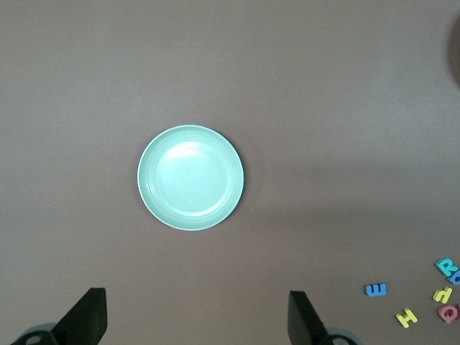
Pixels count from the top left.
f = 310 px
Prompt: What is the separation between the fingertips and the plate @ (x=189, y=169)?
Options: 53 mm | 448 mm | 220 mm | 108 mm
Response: 448 mm

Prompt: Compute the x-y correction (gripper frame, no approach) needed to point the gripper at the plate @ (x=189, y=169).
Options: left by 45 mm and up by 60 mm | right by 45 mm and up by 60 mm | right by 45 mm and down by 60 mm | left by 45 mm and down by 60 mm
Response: left by 45 mm and up by 60 mm

